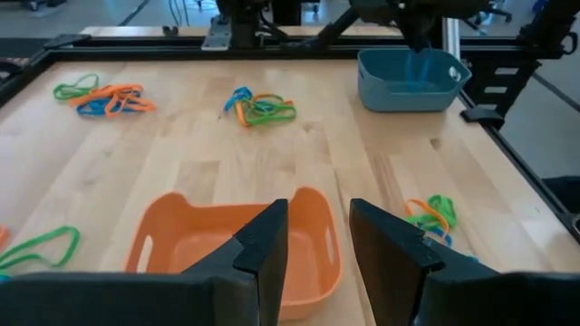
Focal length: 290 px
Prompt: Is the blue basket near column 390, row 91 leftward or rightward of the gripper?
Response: Right, that's it.

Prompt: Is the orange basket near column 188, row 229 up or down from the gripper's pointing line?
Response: Shift down.

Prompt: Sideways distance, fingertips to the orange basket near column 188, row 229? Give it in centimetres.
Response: Close to 10.9 centimetres left.

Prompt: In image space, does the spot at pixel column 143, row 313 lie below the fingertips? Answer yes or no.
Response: Yes.

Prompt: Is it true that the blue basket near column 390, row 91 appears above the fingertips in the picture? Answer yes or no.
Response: Yes.

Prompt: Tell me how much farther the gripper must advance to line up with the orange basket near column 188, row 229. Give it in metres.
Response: Roughly 0.143 metres ahead of the tips.

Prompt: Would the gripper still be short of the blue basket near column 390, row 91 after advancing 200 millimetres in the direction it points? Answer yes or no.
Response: yes

